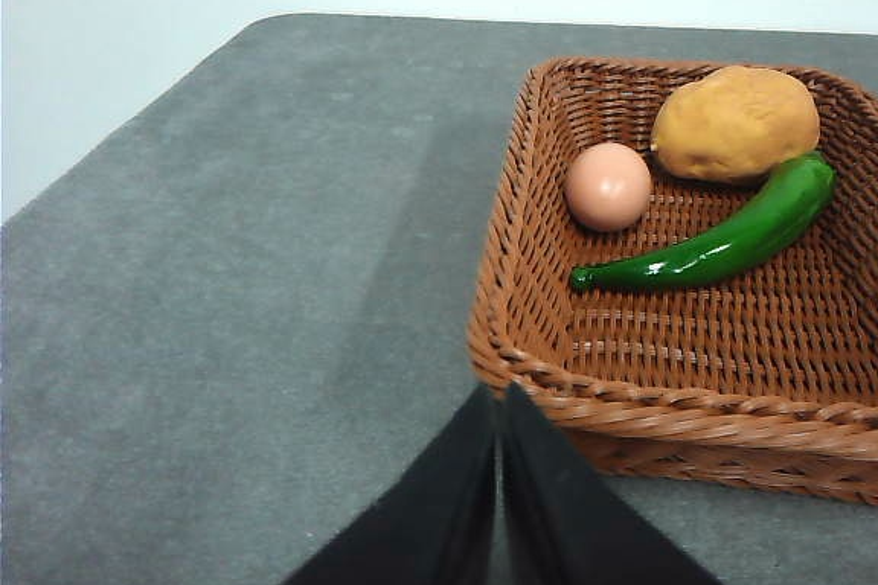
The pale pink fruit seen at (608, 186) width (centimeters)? For the pale pink fruit seen at (608, 186), the width is 4.4 centimeters.
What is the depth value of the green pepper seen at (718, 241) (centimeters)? Looking through the camera, the green pepper seen at (718, 241) is about 31.2 centimeters away.
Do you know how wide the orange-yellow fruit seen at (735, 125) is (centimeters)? The estimated width of the orange-yellow fruit seen at (735, 125) is 8.6 centimeters.
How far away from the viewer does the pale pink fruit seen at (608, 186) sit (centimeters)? The depth of the pale pink fruit seen at (608, 186) is 33.6 centimeters.
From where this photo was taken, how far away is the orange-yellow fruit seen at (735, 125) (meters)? From the lens, the orange-yellow fruit seen at (735, 125) is about 0.364 meters away.
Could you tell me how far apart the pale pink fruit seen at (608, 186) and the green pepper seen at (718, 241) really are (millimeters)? The distance of the pale pink fruit seen at (608, 186) from the green pepper seen at (718, 241) is about 58 millimeters.
